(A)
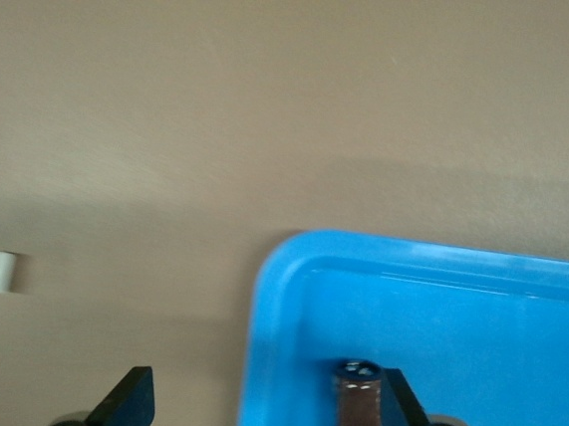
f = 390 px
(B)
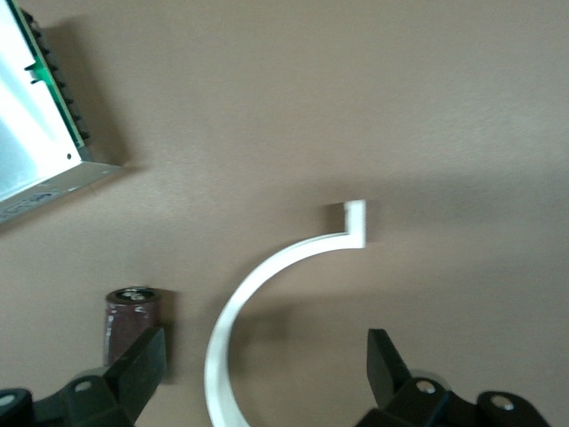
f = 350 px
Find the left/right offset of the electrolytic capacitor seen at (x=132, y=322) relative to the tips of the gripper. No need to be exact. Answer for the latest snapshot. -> left 0.08 meters
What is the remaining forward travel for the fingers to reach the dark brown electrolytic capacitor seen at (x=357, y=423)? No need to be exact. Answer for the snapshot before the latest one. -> 0.03 meters
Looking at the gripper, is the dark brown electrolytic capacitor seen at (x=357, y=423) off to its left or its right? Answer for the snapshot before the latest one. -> right
